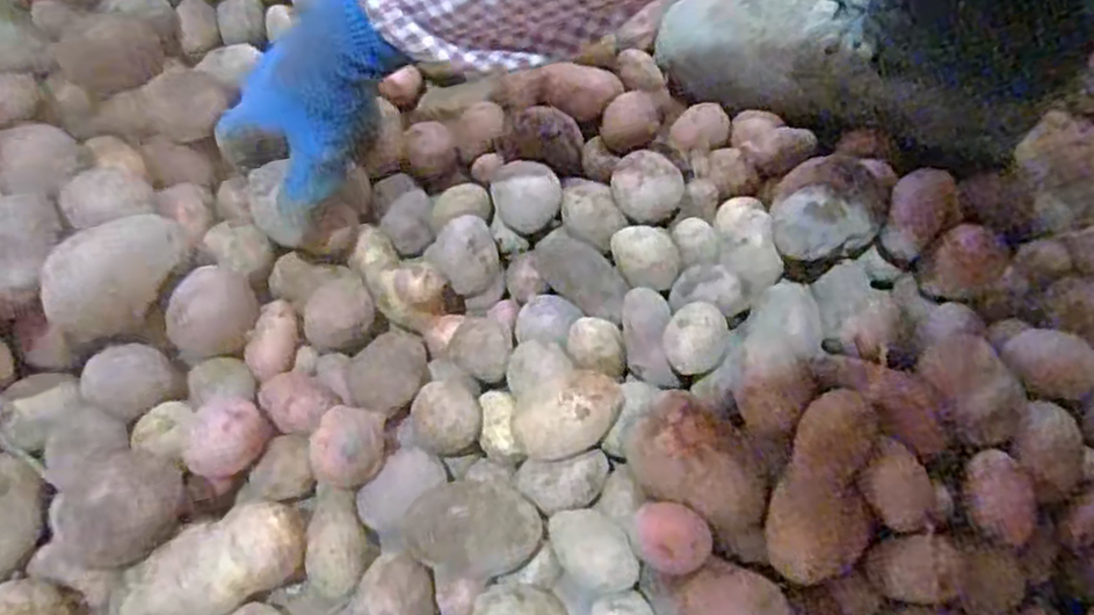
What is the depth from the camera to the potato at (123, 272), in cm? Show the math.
Edge pixels: (43, 266), (183, 266)
Physical size across the line of sight ≈ 7.4 cm
Apparent size = 183 - 43 = 140 px
Focal length ≈ 840 px
Distance from the camera = focal length * physical size / apparent size = 840 * 7.4 / 140 = 44.4 cm
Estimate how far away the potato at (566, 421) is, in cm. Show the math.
Edge pixels: (513, 410), (621, 409)
Physical size across the line of sight ≈ 5.7 cm
Apparent size = sqrt((621 - 513)^2 + (410 - 409)^2) = 108 px
Distance from the camera = focal length * physical size / apparent size = 840 * 5.7 / 108 = 44.3 cm
